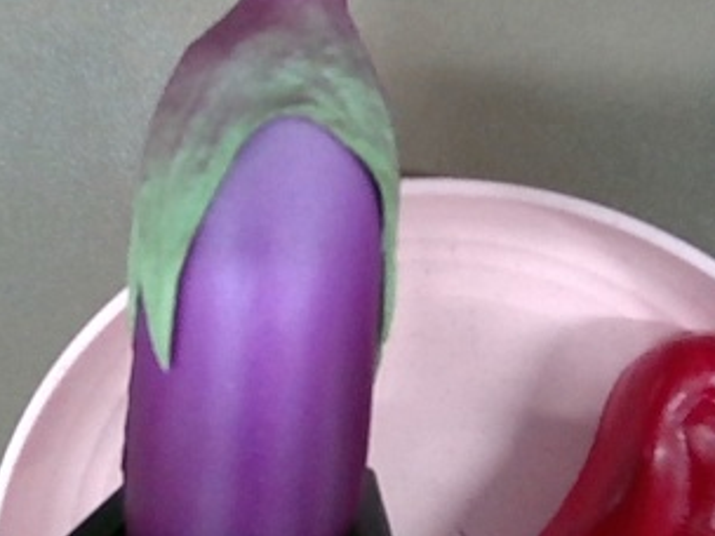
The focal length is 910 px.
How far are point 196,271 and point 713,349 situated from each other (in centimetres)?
12.3

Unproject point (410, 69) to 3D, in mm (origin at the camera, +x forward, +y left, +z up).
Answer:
(203, -12, 45)

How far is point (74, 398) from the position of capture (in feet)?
0.658

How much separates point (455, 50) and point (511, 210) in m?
0.041

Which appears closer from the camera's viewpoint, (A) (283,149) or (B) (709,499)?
(A) (283,149)

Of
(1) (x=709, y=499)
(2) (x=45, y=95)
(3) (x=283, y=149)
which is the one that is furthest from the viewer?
(2) (x=45, y=95)

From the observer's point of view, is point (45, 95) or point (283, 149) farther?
point (45, 95)

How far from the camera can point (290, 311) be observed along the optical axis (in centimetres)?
11.0

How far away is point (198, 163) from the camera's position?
10.9 centimetres

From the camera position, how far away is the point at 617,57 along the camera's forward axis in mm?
201

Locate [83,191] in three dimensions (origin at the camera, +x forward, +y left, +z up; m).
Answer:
(0.212, 0.065, 0.018)

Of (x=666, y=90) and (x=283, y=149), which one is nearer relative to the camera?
(x=283, y=149)

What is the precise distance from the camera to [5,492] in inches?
7.90

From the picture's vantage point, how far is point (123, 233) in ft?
0.698

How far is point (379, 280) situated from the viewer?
0.119m

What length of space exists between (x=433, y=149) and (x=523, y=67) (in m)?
0.027

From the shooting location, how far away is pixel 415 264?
20.3cm

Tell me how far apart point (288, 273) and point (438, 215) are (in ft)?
0.284

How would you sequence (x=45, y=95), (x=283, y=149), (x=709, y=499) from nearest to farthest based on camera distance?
(x=283, y=149), (x=709, y=499), (x=45, y=95)

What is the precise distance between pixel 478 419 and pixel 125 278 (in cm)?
8.8

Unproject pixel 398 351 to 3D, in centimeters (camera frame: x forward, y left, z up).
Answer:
(20.8, -0.9, -1.9)

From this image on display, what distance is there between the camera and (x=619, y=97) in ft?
0.664

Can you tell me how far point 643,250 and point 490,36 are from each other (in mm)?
57
